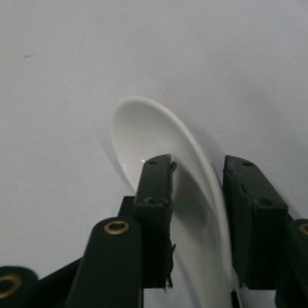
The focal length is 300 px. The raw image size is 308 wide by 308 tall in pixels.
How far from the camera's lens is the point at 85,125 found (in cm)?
13.1

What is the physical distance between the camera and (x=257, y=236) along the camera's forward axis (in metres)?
0.068

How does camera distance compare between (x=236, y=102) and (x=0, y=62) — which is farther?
(x=0, y=62)

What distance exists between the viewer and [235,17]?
0.142m

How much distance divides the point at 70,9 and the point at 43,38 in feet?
0.070

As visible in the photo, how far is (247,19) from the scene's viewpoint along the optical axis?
0.460 ft

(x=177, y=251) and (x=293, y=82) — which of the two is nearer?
(x=177, y=251)

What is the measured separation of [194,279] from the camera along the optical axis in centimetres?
8.7

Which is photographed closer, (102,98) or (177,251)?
(177,251)

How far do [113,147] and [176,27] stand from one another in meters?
0.071

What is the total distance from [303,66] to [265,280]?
0.097 meters

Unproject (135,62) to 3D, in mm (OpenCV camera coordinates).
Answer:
(-8, -42, 140)

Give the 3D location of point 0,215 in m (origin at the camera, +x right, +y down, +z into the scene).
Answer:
(-0.060, 0.024, 0.121)

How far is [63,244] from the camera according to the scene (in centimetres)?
11.3

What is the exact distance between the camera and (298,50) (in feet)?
0.428

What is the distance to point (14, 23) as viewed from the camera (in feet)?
0.526

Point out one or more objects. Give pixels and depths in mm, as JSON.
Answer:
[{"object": "white ceramic spoon", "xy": [139, 127], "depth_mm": 107}]

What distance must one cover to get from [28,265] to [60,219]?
0.020 metres
